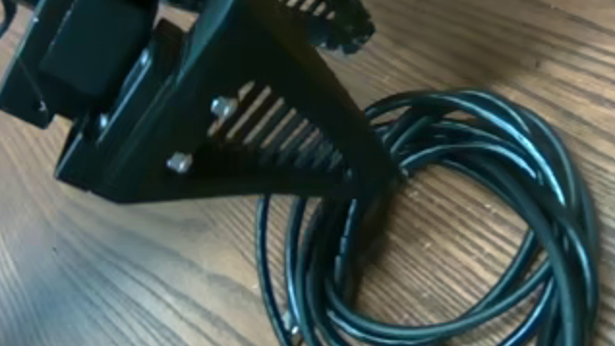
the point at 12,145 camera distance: 50.9 cm
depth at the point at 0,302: 43.0 cm
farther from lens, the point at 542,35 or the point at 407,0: The point at 407,0
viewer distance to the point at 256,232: 28.4 cm
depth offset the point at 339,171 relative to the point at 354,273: -5.3 cm
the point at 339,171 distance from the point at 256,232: 10.8 cm
